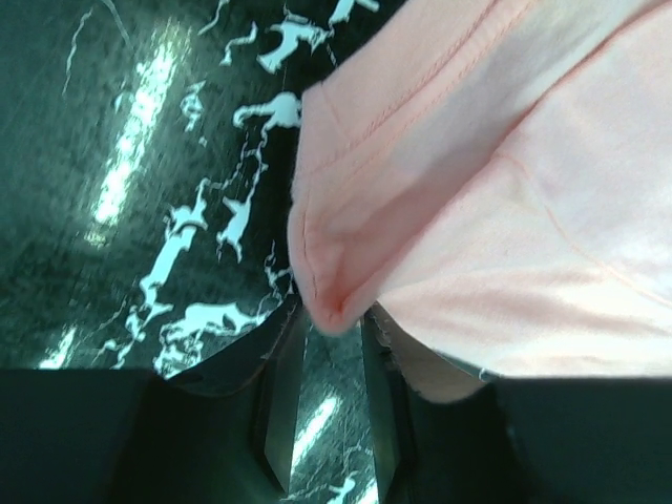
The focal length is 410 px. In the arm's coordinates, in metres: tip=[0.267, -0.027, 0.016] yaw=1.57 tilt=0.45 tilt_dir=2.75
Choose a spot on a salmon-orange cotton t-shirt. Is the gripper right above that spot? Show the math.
Salmon-orange cotton t-shirt: at (481, 189)
Spot straight below the gripper: (332, 307)
Error right in the picture ≈ 0.051 m
Error up in the picture ≈ 0.043 m
Picture right, in the arm's axes = (cos(yaw), sin(yaw)) = (cos(1.57), sin(1.57)) = (0.001, 1.000)
Picture up, in the arm's axes = (-sin(yaw), cos(yaw)) = (-1.000, 0.001)
Move = error right × picture right + error up × picture up = 0.051 × (0.001, 1.000) + 0.043 × (-1.000, 0.001) = (-0.043, 0.051) m
New position = tip + move = (0.267, -0.027) + (-0.043, 0.051) = (0.224, 0.024) m
Distance to move = √((-0.043)² + 0.051²) = 0.067 m
Lined up (within 0.02 m)? 0.067 ≥ 0.02, so no
